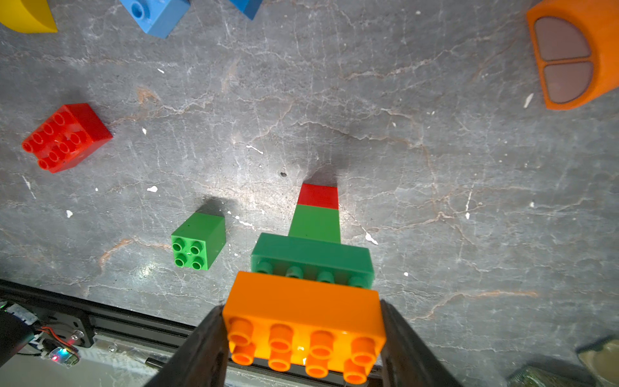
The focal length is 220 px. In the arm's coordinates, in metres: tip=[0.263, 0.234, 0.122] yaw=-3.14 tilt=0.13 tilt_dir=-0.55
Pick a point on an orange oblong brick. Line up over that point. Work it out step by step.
Orange oblong brick: pixel (303, 311)
Where the gripper would land: (304, 316)
Offset right in the image ≈ 0.000 m
Offset up in the image ≈ 0.011 m
Image right, in the arm's axes = (cos(yaw), sin(yaw)) = (cos(-3.14), sin(-3.14)) = (-1.000, -0.002)
Image up, in the arm's axes = (-sin(yaw), cos(yaw)) = (0.002, -1.000)
Move = offset right × image right + offset up × image up = 0.000 × (-1.000, -0.002) + 0.011 × (0.002, -1.000) = (0.000, -0.011) m
New position = tip + move = (0.263, 0.234) + (0.000, -0.011) = (0.263, 0.223) m
Length of the move = √(0.000² + (-0.011)²) = 0.011 m
Lined up before moving (within 0.02 m)? 0.011 < 0.02, so yes
